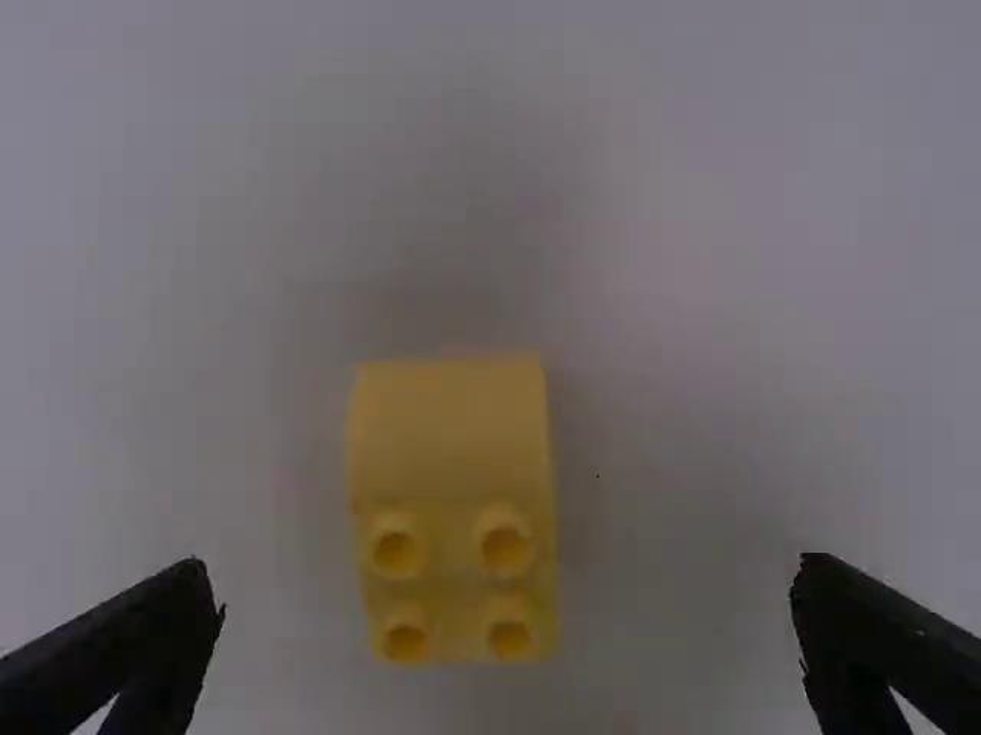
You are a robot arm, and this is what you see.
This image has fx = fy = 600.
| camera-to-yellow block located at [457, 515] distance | 9 cm |
